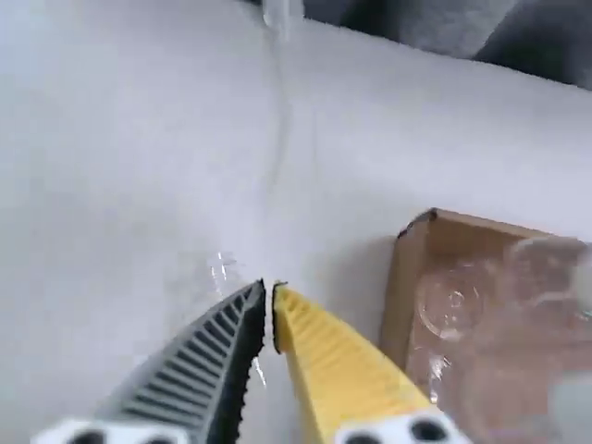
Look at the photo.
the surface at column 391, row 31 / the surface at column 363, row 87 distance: 4.3 cm
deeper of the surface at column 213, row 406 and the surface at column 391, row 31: The surface at column 391, row 31
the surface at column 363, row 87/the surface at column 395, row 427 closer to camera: The surface at column 395, row 427
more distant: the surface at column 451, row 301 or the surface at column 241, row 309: The surface at column 451, row 301
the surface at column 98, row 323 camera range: 22.0 cm
